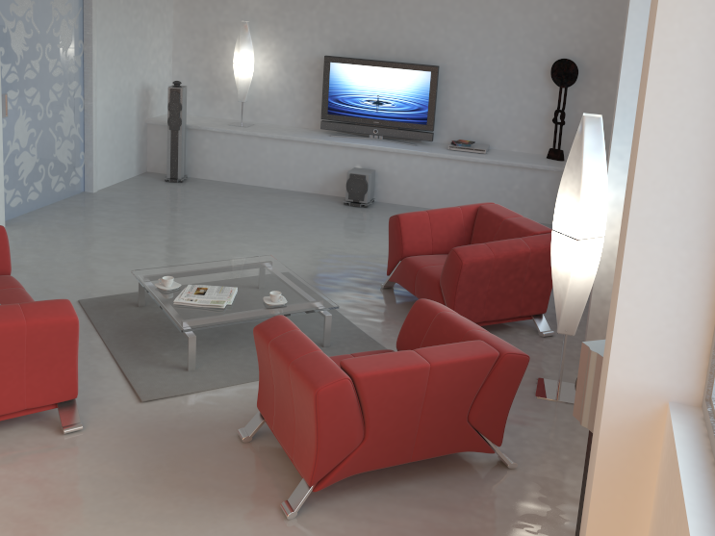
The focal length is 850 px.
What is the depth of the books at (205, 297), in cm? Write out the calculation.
Edge pixels: (178, 294), (235, 297)
Physical size ≈ 38.2 cm
Size in the image = √((235 − 178)² + (297 − 294)²) = 57 px
Depth = focal length × physical size / size in the image = 850 × 38.2 / 57 = 569.6 cm
